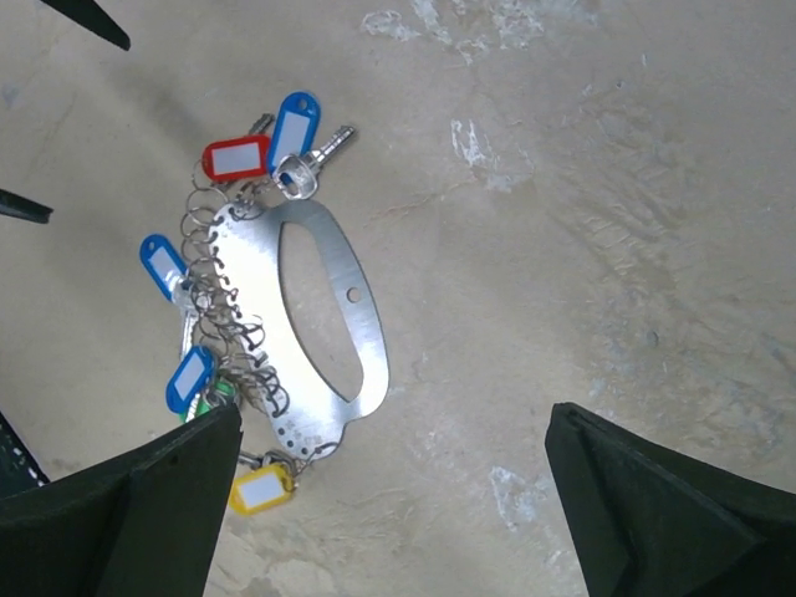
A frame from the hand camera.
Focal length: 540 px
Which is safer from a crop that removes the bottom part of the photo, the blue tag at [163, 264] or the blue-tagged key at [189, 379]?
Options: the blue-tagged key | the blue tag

the blue tag

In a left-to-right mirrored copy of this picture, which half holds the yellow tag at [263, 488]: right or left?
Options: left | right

right

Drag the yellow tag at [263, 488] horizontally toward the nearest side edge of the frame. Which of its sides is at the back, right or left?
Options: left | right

right

